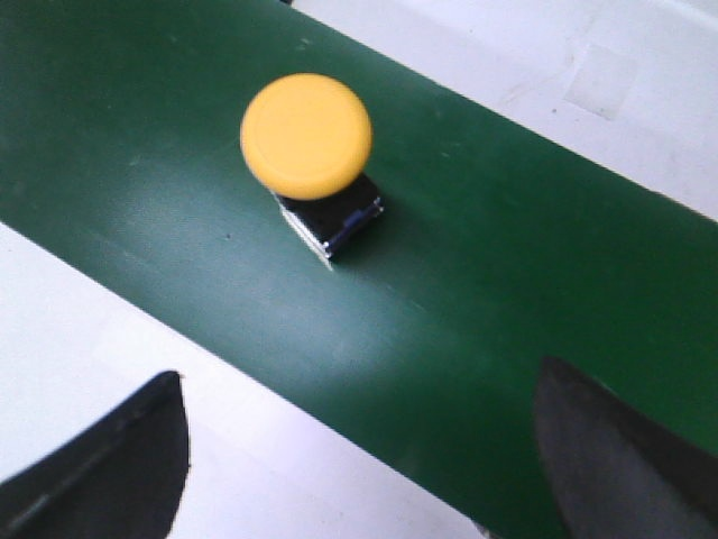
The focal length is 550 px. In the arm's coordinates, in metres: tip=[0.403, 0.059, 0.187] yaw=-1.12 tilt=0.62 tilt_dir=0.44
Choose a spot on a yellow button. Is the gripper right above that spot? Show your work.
Yellow button: at (305, 131)
Going straight down, the gripper lands at: (366, 408)
Error right in the picture ~ -0.016 m
Error up in the picture ~ 0.075 m
Picture right, in the arm's axes = (cos(yaw), sin(yaw)) = (cos(-1.12), sin(-1.12)) = (0.436, -0.900)
Picture up, in the arm's axes = (-sin(yaw), cos(yaw)) = (0.900, 0.436)
Move = error right * picture right + error up * picture up = -0.016 * (0.436, -0.900) + 0.075 * (0.900, 0.436) = (0.061, 0.047) m
Target = tip + move = (0.403, 0.059) + (0.061, 0.047) = (0.464, 0.106) m
Distance to move = sqrt(0.061**2 + 0.047**2) = 0.077 m
Lined up (within 0.02 m)? 0.077 >= 0.02, so no
